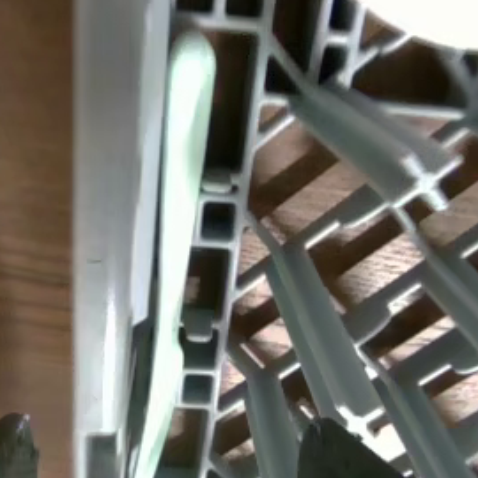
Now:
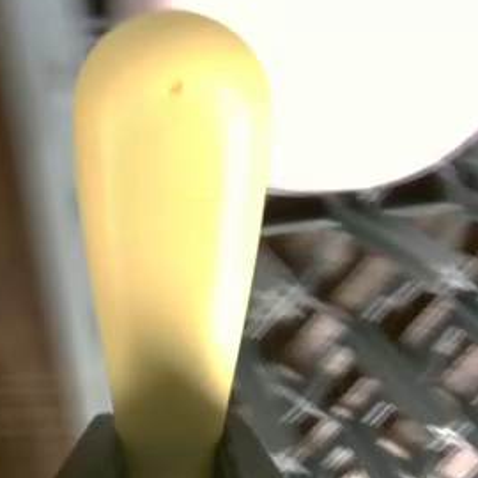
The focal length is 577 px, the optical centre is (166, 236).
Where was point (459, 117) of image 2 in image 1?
out of view
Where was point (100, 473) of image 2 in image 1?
on the gripper
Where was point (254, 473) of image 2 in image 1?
on the gripper
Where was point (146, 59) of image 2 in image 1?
out of view
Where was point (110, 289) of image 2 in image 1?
moved
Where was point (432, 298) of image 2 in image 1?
out of view
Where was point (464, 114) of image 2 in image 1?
out of view
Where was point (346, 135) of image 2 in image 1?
out of view
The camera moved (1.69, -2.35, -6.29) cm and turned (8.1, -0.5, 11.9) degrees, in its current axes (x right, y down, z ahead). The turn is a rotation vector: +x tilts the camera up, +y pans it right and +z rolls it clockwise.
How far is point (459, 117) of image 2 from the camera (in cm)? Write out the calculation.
Match in image 1: out of view, so can't triangulate
Depth ≈ 15.0 cm
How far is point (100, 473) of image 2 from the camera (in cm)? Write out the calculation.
Match in image 1: it moves with the camera, so can't triangulate
Depth ≈ 7.1 cm
